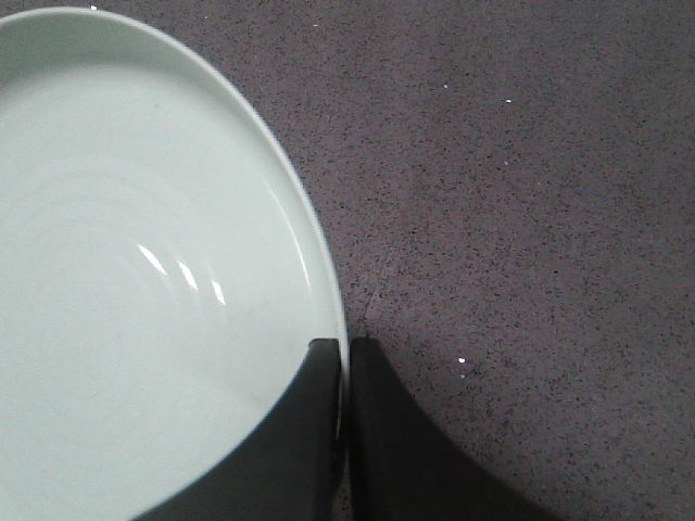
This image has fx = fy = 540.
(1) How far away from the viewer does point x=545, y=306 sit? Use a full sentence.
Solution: The scene depth at point x=545, y=306 is 0.386m.
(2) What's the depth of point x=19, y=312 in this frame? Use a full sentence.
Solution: The scene depth at point x=19, y=312 is 0.161m.
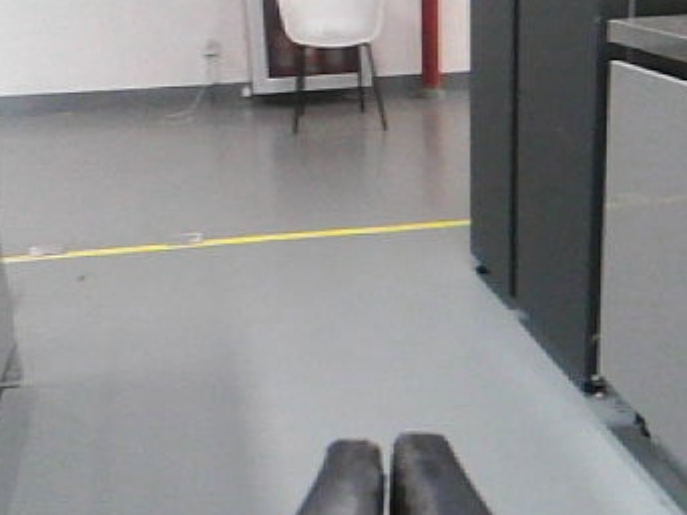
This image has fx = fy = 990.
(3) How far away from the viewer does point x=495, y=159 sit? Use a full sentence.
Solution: The scene depth at point x=495, y=159 is 2.621m.
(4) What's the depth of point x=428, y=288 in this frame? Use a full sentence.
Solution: The scene depth at point x=428, y=288 is 2.789m.
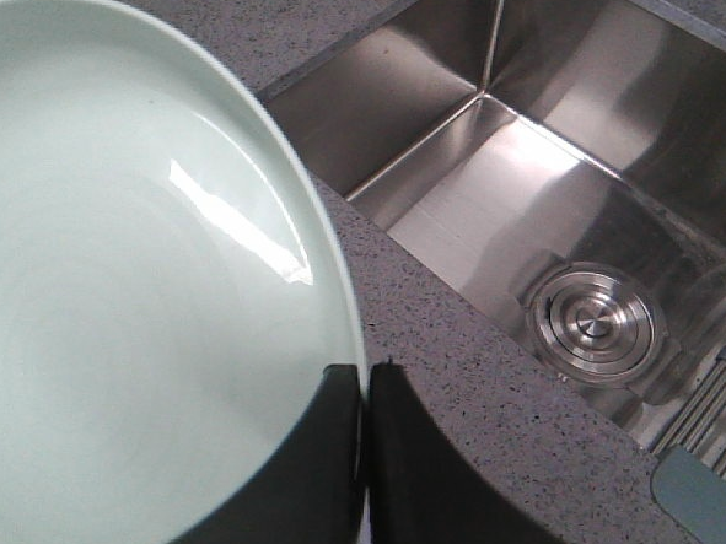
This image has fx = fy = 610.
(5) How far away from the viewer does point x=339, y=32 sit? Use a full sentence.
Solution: The scene depth at point x=339, y=32 is 0.508m.
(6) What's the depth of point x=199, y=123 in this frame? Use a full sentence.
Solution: The scene depth at point x=199, y=123 is 0.145m.
